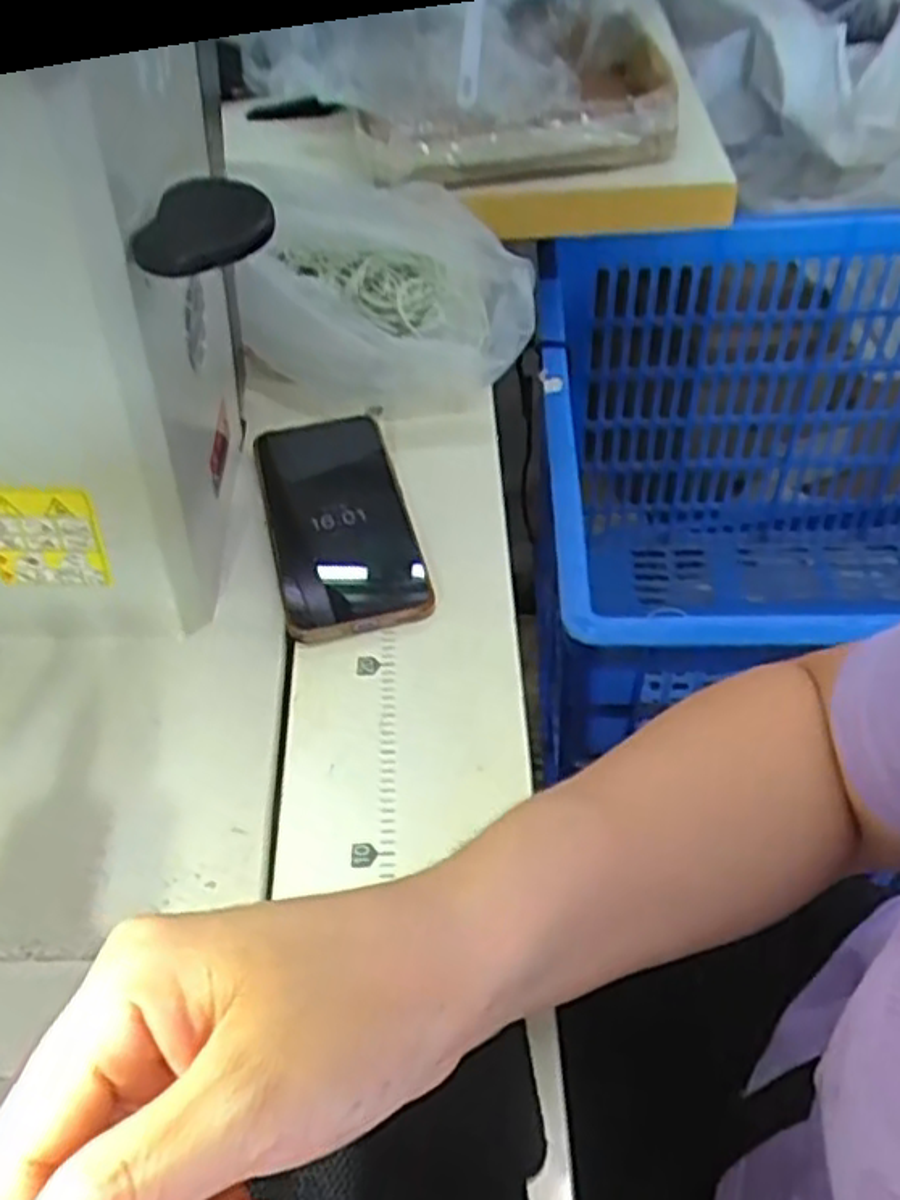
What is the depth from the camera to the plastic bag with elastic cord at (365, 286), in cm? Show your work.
Edge pixels: (238, 286), (535, 286)
Actual size across the line of sight ~ 18.3 cm
Apparent size = 535 - 238 = 297 px
Focal length ~ 930 px
Depth = focal length * actual size / apparent size = 930 * 18.3 / 297 = 57.3 cm
